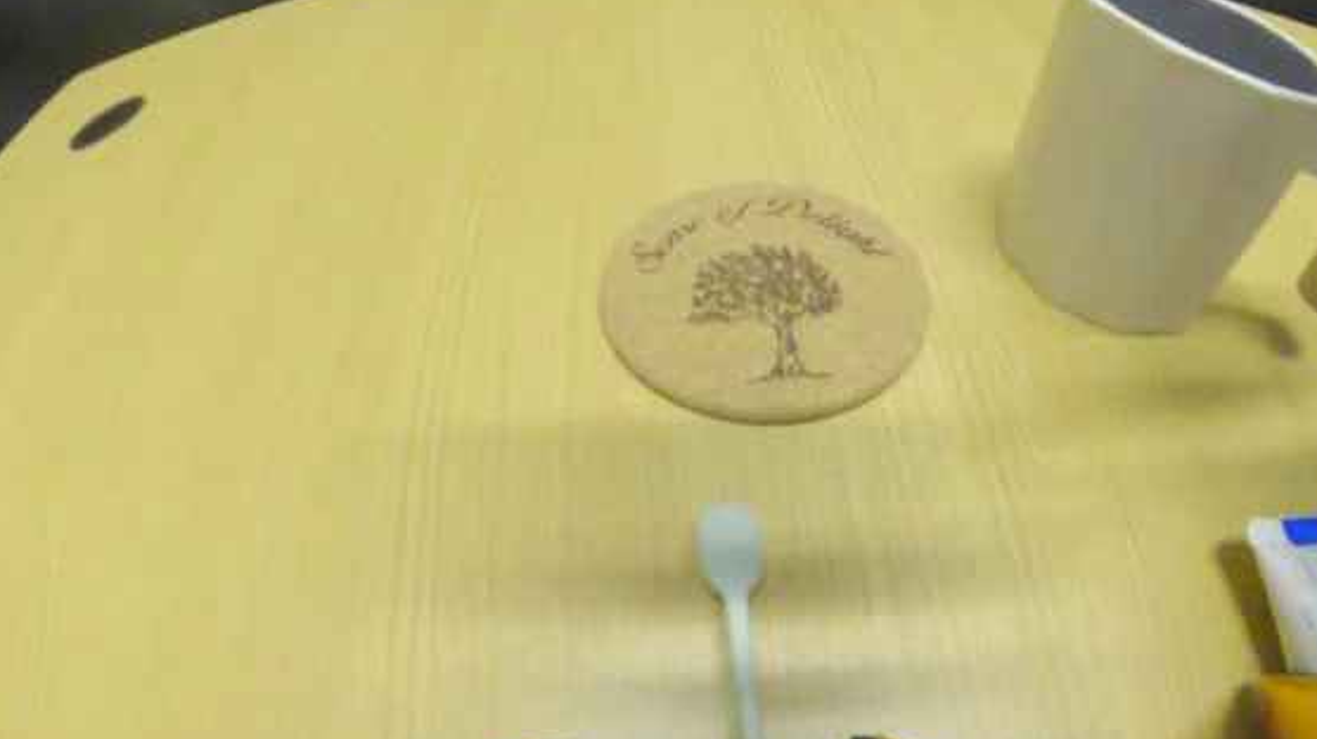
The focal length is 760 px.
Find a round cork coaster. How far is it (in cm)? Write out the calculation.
Position in the image: (768, 306)
Endpoints: (603, 291), (926, 314)
Size in pixels = √((926 - 603)² + (314 - 291)²) = 324 px
Actual size ≈ 9.4 cm
Distance from the camera = focal length · actual size / size in pixels = 760 · 9.4 / 324 = 22.0 cm
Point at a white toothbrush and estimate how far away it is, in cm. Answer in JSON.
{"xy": [737, 579], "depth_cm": 16.7}
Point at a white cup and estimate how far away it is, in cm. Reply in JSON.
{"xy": [1178, 110], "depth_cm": 14.1}
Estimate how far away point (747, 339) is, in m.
0.204
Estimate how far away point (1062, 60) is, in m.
0.164
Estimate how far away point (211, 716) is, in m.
0.152
